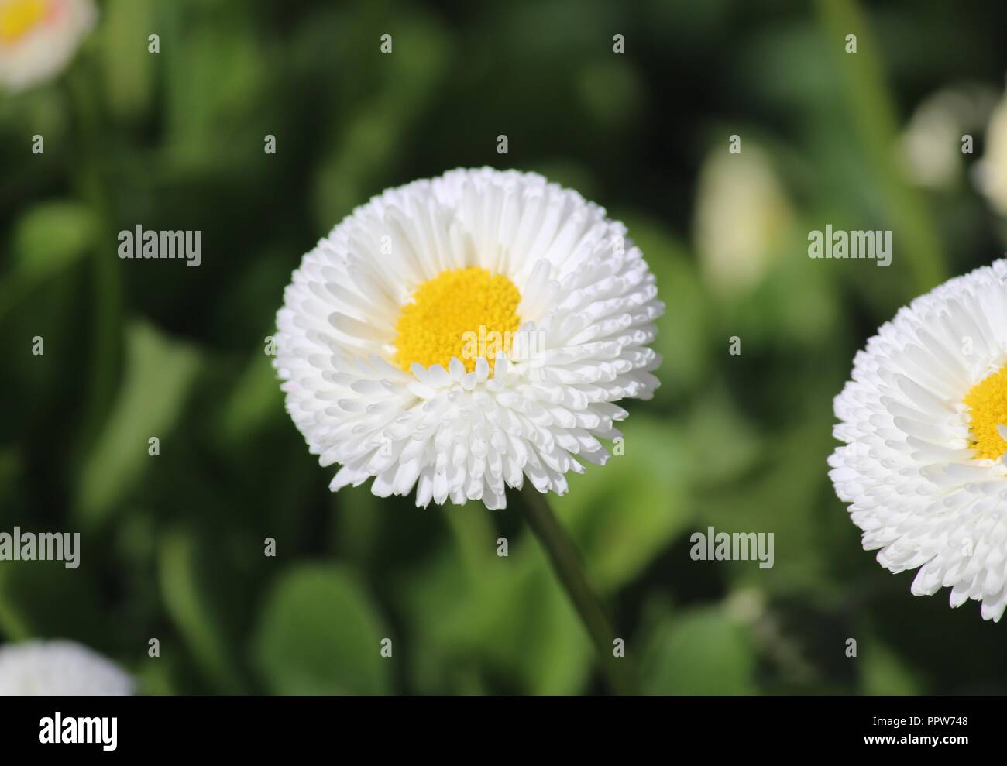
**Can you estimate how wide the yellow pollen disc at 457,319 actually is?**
1.2 cm.

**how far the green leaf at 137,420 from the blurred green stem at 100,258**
2.5 cm.

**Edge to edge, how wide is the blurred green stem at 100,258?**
0.3 cm.

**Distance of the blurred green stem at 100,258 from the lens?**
21.8 cm.

